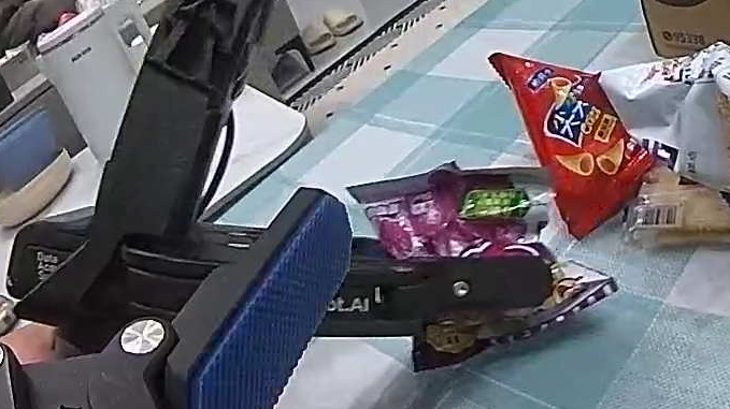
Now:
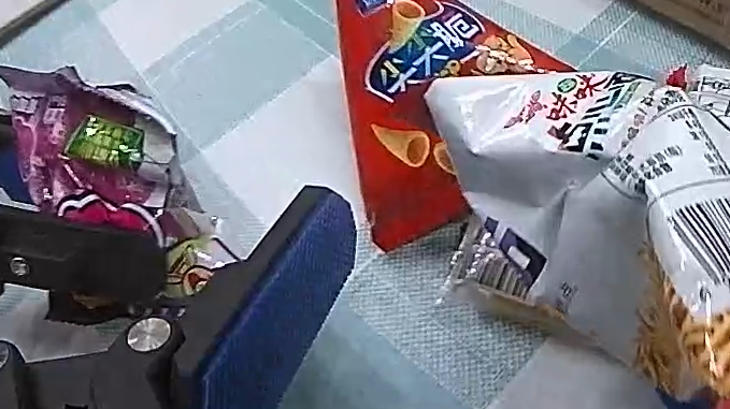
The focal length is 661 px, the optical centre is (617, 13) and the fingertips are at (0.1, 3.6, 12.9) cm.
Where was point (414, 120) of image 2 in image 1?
[580, 145]
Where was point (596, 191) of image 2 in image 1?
[694, 93]
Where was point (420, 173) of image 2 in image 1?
[591, 179]
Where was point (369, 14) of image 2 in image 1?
[537, 90]
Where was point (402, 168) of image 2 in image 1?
[579, 178]
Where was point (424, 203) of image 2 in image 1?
[597, 197]
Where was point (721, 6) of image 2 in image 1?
out of view
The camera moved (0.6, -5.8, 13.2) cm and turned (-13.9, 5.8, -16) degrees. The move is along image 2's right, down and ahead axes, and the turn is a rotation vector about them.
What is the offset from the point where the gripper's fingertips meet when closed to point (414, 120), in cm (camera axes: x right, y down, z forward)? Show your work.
In image 1: (580, 145)
Lens distortion: small
With the camera's turn undone = (580, 145) rotated by (13.9, -5.8, 16) degrees = (501, -39)
Disparity in y = -39 - 120 = -159 px
Pixels from centre = -39 - 13 = -52 px
Depth = (focal length * move down - pixels from centre * move ahead) / disparity = (661 * (-5.8) - (-52) * 13.2) / (-159) = (-3833.8 - (-686.4)) / (-159) = -3147.4 / (-159) = 19.8 cm
Right of the camera: about -6.3 cm
Down from the camera: about 3.3 cm
Offset = (right, down, depth) - fingertips = (-6.3, 3.3, 19.8) - (0.1, 3.6, 12.9) = (-6.4, -0.3, 6.9) cm
Is that point where the fingertips would close? no
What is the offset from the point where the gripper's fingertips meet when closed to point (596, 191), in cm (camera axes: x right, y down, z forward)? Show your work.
In image 1: (694, 93)
Lens distortion: small
With the camera's turn undone = (694, 93) rotated by (13.9, -5.8, 16) degrees = (625, -57)
Disparity in y = -57 - 191 = -248 px
Pixels from centre = -57 - 13 = -70 px
Depth = (focal length * move down - pixels from centre * move ahead) / disparity = (661 * (-5.8) - (-70) * 13.2) / (-248) = (-3833.8 - (-924)) / (-248) = -2909.8 / (-248) = 11.7 cm
Right of the camera = (x - centre x) * depth / focal length = (596 - 617) * 11.7 / 661 = -0.4 cm
Down from the camera = (y - centre y) * depth / focal length = (191 - 13) * 11.7 / 661 = 3.2 cm
Offset = (right, down, depth) - fingertips = (-0.4, 3.2, 11.7) - (0.1, 3.6, 12.9) = (-0.5, -0.4, -1.2) cm
Is that point where the fingertips would close? yes
